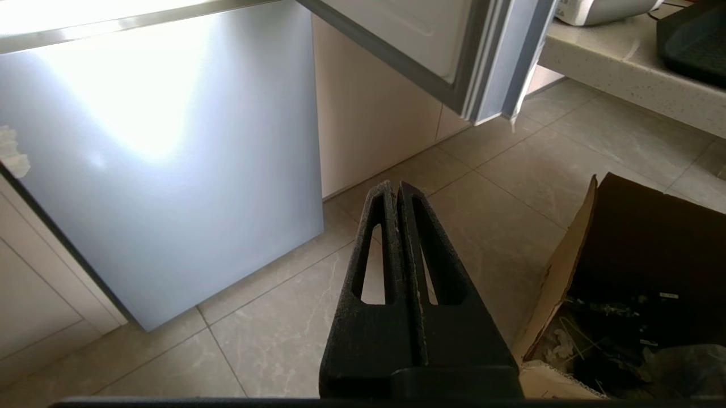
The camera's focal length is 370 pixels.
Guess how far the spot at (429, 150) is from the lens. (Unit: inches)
66.1 inches

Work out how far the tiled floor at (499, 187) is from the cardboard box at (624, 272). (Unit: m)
0.546 metres

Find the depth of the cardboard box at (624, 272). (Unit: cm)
109.4 centimetres

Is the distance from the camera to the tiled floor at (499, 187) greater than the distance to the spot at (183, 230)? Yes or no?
yes

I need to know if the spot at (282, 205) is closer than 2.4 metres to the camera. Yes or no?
yes

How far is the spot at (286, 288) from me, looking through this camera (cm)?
116.2 centimetres

